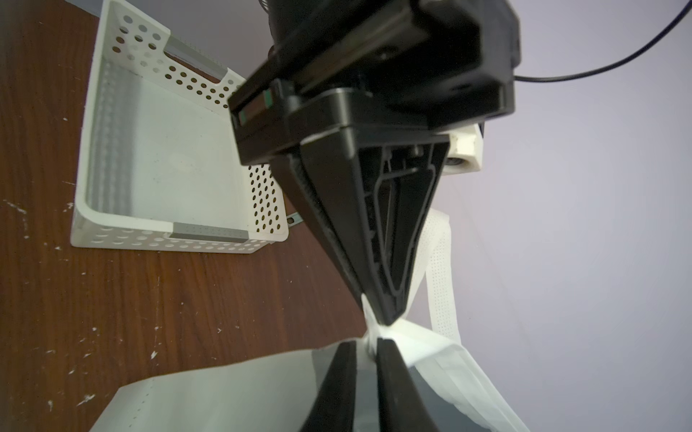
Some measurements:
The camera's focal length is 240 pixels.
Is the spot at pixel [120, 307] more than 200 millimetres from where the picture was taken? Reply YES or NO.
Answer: YES
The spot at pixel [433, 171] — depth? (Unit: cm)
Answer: Around 11.0 centimetres.
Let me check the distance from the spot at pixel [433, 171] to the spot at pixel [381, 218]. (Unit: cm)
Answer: 3.2 centimetres or so.
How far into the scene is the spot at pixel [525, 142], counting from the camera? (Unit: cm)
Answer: That's 46.9 centimetres.
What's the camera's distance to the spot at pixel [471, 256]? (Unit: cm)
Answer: Somewhere near 50.8 centimetres.
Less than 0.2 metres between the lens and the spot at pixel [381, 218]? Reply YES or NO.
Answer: YES
